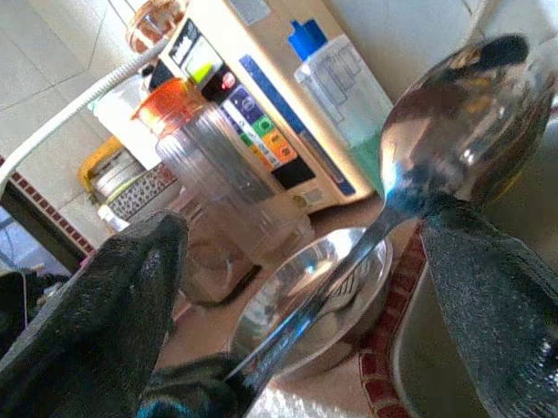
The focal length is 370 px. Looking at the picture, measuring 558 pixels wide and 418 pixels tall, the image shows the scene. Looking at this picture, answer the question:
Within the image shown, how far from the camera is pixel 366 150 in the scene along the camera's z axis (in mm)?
348

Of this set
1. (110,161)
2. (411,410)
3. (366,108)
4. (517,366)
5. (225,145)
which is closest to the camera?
(517,366)

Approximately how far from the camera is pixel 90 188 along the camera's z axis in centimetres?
83.6

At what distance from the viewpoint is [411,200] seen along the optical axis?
103 mm

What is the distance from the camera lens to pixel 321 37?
33.3 centimetres

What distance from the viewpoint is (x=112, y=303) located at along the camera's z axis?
0.200ft

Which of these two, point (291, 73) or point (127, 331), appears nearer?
point (127, 331)

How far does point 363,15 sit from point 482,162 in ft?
1.409

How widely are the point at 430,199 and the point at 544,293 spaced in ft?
0.140

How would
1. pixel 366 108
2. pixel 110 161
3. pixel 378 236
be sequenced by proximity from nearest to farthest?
pixel 378 236 < pixel 366 108 < pixel 110 161

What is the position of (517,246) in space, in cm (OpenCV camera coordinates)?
(4.6, 0.7, 7.0)

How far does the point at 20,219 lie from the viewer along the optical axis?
80.9 cm

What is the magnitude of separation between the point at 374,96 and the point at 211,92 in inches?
8.01

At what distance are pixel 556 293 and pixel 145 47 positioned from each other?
58.3cm

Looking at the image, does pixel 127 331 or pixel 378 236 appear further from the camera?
pixel 378 236

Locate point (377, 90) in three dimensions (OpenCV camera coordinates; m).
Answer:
(0.091, -0.109, 0.337)

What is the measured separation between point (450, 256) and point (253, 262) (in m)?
0.420

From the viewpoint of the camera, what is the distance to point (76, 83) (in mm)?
892

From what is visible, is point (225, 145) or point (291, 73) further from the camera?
point (225, 145)

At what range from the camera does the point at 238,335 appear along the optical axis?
33.5 centimetres

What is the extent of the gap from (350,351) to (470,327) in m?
0.193

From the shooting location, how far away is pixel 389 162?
4.37 inches

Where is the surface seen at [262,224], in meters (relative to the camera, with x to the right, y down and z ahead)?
(-0.021, 0.020, 0.468)
